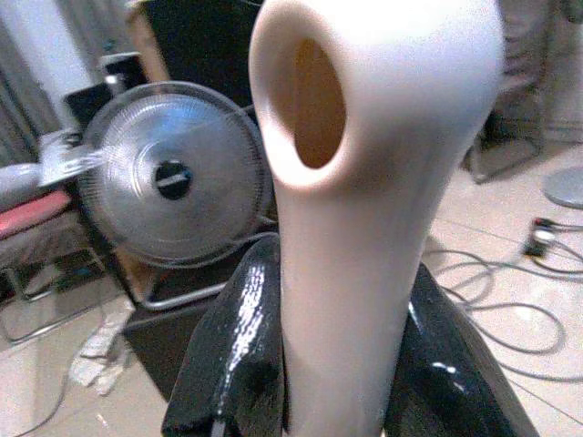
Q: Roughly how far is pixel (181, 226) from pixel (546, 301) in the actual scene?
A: around 1062mm
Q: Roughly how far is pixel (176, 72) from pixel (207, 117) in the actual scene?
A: around 223mm
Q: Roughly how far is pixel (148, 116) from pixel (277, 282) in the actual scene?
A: around 960mm
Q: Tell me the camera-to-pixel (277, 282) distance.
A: around 67mm
